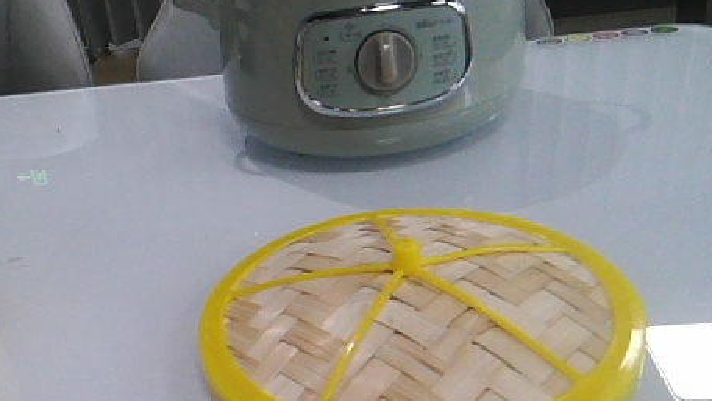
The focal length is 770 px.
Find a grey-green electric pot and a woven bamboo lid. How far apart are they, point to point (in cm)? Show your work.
Grey-green electric pot: at (366, 49), depth: about 51.6 cm
Woven bamboo lid: at (466, 345), depth: about 33.9 cm
Offset across the image: about 18.9 cm
Depth offset = 51.6 - 33.9 = 17.7 cm
Total distance = sqrt(offset across the image^2 + depth offset^2) = sqrt(18.9^2 + 17.7^2) = 25.9 cm
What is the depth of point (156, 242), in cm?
52.9
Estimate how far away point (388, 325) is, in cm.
35.2
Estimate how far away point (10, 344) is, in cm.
44.4
